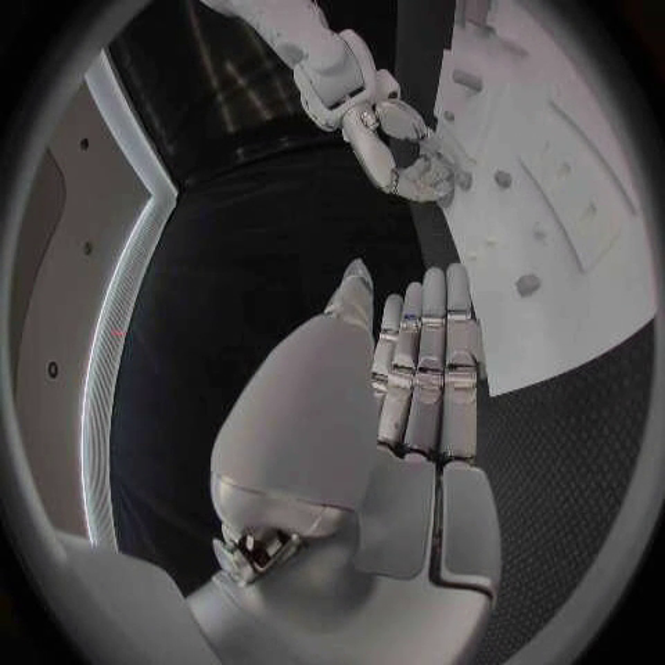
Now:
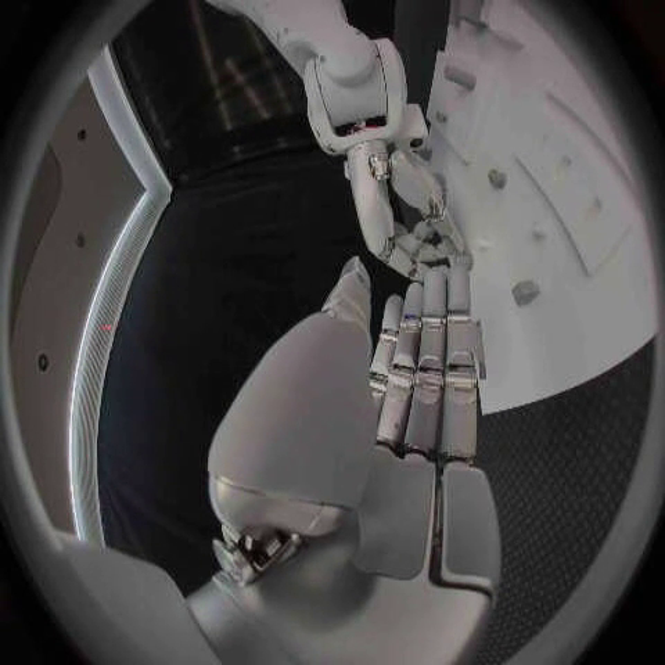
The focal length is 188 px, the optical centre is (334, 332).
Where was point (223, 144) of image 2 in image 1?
[227, 147]
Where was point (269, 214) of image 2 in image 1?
[275, 214]
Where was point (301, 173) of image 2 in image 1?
[305, 173]
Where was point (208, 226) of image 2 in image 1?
[214, 228]
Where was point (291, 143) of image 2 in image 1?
[294, 142]
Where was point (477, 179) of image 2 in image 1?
[483, 178]
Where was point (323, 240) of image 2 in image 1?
[330, 238]
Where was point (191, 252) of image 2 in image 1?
[198, 255]
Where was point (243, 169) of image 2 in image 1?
[247, 171]
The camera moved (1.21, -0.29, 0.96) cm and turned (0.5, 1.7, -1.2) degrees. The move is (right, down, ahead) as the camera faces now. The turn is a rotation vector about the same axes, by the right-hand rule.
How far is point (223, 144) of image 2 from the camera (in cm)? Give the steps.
In image 1: (227, 147)
Lens distortion: too large to triangulate
Depth by eye ≈ 95.4 cm
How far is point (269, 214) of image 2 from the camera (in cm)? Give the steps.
In image 1: (275, 214)
Lens distortion: too large to triangulate
Depth by eye ≈ 88.0 cm
